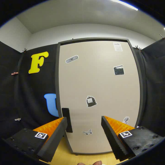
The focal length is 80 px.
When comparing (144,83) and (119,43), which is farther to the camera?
(144,83)

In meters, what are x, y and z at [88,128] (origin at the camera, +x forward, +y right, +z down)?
(0.286, 0.027, 0.242)

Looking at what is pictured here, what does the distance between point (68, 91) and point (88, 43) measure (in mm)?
283

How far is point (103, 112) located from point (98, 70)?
0.20 meters

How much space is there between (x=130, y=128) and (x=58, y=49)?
0.44 metres

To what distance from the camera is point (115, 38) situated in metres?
0.31

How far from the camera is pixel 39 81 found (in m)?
0.77

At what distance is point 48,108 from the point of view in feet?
2.28

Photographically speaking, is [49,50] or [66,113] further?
[49,50]

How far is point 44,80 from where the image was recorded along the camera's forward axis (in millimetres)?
774

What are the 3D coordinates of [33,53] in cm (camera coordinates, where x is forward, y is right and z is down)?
(84.5, -71.1, -48.3)

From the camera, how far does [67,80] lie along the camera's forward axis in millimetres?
323

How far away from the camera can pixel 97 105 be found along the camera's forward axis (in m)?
0.29

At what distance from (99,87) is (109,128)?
0.22 m

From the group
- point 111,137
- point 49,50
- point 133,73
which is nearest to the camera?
point 111,137

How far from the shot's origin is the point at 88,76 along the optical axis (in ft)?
1.02

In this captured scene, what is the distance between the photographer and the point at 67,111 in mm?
304
